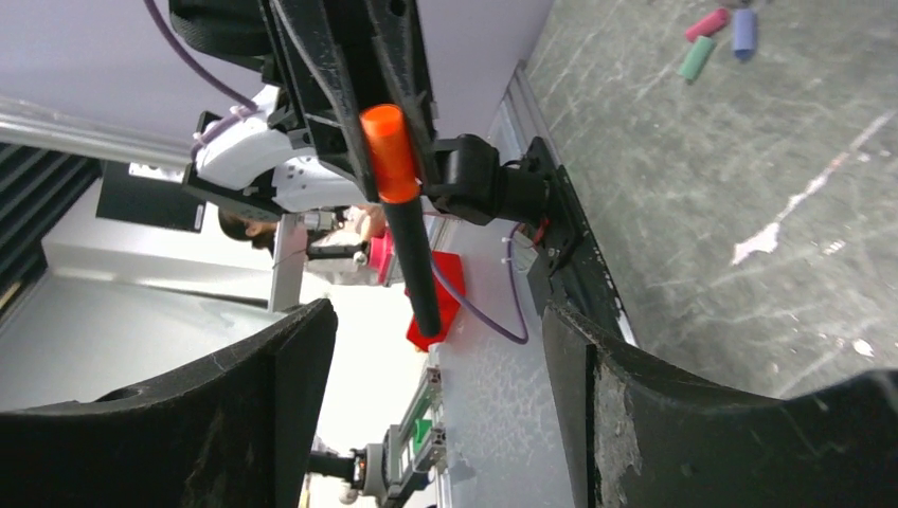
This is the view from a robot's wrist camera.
Nearer to camera: the black barrel at <415, 270>, or the orange cap at <387, 153>?
Answer: orange cap
Could you tell me how long the orange cap at <387, 153> is in the real world? In cm, please.
Answer: 3.8
Could you tell me whether the orange cap at <387, 153> would fit into a gap 3.8 centimeters wide? (yes/no)
Answer: Yes
